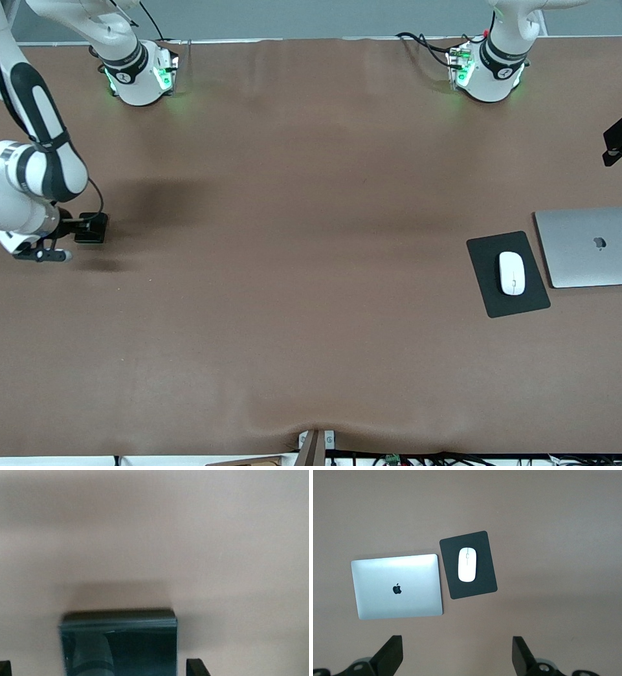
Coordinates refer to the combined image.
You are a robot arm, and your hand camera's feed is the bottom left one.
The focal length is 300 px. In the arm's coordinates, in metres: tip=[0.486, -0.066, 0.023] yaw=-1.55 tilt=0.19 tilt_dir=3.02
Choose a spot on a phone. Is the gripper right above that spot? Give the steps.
Phone: pixel (119, 668)
Where the gripper would land: (102, 643)
Error right in the image ≈ 0.011 m
Error up in the image ≈ -0.018 m
Image right, in the arm's axes = (cos(yaw), sin(yaw)) = (cos(-1.55), sin(-1.55)) = (0.021, -1.000)
Image up, in the arm's axes = (-sin(yaw), cos(yaw)) = (1.000, 0.021)
Move = error right × image right + error up × image up = 0.011 × (0.021, -1.000) + (-0.018) × (1.000, 0.021) = (-0.018, -0.011) m
New position = tip + move = (0.486, -0.066) + (-0.018, -0.011) = (0.468, -0.077) m
Distance to move = √((-0.018)² + (-0.011)²) = 0.021 m
Lined up (within 0.02 m)? 0.021 ≥ 0.02, so no
